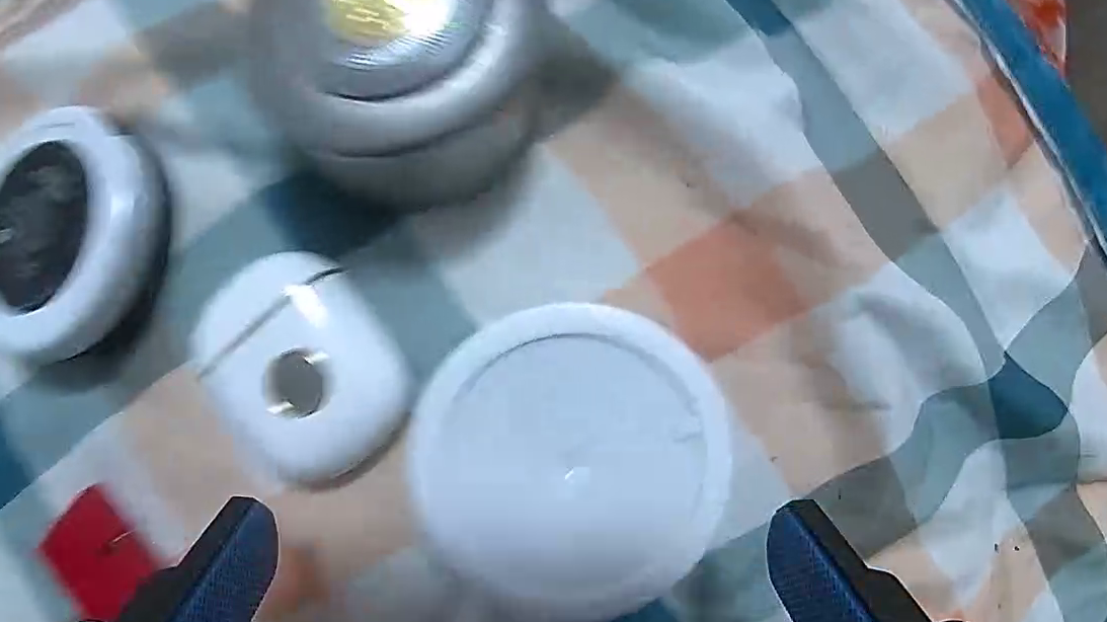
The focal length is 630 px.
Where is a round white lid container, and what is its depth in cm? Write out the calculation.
Position in the image: (571, 467)
Edge pixels: (485, 589), (660, 326)
Size in the image = √((660 - 485)² + (589 - 326)²) = 316 px
True size ≈ 6.4 cm
Distance = focal length · true size / size in the image = 630 · 6.4 / 316 = 12.8 cm
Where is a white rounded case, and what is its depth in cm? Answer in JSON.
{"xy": [303, 386], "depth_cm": 14.1}
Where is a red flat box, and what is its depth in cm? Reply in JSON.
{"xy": [105, 548], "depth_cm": 14.2}
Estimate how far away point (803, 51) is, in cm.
14.4
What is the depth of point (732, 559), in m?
0.14
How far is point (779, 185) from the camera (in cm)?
14.3
